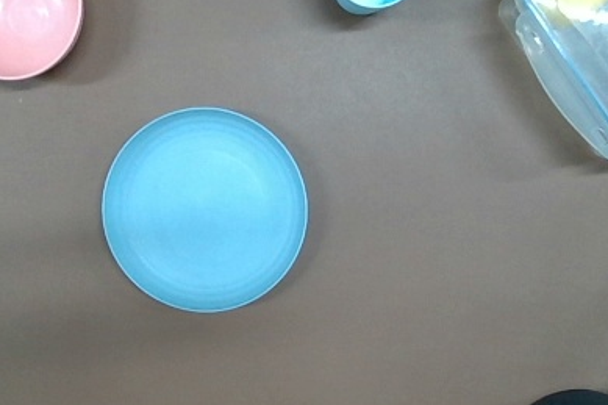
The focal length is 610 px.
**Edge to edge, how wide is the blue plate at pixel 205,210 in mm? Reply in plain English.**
Best guess: 200 mm.

